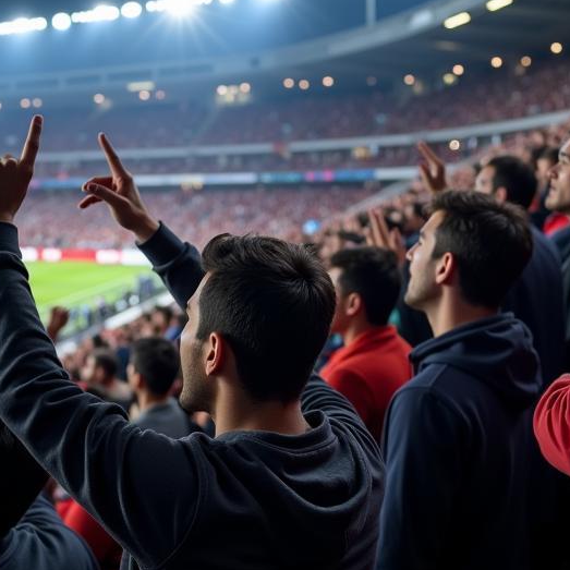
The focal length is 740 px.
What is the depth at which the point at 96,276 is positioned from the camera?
3636 cm

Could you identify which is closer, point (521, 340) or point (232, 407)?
point (232, 407)

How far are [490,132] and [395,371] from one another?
3578cm

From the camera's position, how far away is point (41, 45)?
7320 cm

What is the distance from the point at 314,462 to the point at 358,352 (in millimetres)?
1875

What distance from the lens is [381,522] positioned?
2.35m

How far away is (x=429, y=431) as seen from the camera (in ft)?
7.47

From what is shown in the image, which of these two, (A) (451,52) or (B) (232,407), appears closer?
(B) (232,407)

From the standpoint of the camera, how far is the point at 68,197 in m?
54.2

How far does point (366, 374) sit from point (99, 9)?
2815 inches

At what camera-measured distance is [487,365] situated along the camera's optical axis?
7.78ft

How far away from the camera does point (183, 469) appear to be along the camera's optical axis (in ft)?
4.70

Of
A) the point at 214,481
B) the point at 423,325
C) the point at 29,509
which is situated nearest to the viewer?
the point at 214,481

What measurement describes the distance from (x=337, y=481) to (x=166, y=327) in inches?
403

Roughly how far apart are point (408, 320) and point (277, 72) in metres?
41.6

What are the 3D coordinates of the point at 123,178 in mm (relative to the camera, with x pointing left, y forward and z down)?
(574, 2657, -386)

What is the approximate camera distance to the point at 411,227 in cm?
702

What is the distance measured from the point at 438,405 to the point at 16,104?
64.0 meters

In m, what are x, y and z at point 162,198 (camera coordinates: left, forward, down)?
(8.52, 52.19, -6.13)

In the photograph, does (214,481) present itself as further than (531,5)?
No

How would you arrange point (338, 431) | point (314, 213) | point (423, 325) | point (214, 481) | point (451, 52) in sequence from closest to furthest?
point (214, 481) → point (338, 431) → point (423, 325) → point (451, 52) → point (314, 213)

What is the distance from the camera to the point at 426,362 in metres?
2.47

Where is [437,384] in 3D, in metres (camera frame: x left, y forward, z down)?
(-0.47, 2.31, 0.30)
